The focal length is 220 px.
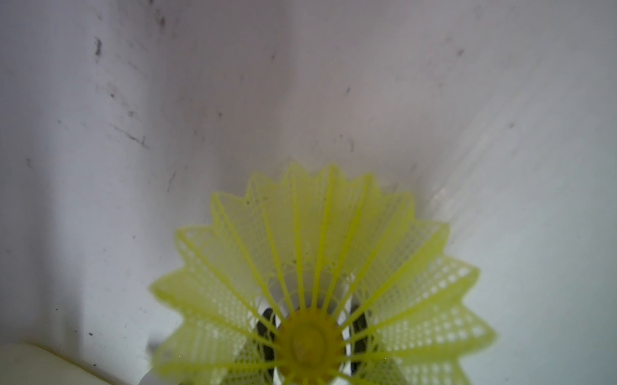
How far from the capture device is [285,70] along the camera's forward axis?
0.217 feet

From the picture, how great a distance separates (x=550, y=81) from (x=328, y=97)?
0.054 m

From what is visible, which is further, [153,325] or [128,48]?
[153,325]

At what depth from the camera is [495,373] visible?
9.0cm

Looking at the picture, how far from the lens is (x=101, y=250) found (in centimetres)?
11.0

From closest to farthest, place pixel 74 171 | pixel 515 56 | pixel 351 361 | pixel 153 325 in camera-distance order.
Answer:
pixel 515 56 < pixel 351 361 < pixel 74 171 < pixel 153 325

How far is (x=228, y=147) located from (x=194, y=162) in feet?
0.052

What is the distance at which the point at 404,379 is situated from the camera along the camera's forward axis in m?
0.065

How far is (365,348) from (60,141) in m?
0.140

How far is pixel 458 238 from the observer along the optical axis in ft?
0.240

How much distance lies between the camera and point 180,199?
0.297 ft

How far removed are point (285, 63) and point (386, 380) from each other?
0.288 feet

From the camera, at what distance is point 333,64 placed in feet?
0.207

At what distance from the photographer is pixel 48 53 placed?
79 millimetres

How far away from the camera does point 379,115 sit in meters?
0.065

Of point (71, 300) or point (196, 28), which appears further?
point (71, 300)

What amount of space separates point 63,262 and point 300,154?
146mm

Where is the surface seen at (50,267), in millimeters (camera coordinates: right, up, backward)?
(-145, -39, -124)

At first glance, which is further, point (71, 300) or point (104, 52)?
point (71, 300)

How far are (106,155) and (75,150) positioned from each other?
1.5 centimetres

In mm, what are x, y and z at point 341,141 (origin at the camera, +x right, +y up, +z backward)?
(10, 15, -70)

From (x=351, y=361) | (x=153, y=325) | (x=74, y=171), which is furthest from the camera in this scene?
(x=153, y=325)

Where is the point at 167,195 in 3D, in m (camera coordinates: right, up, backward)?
(-0.058, -0.001, -0.091)
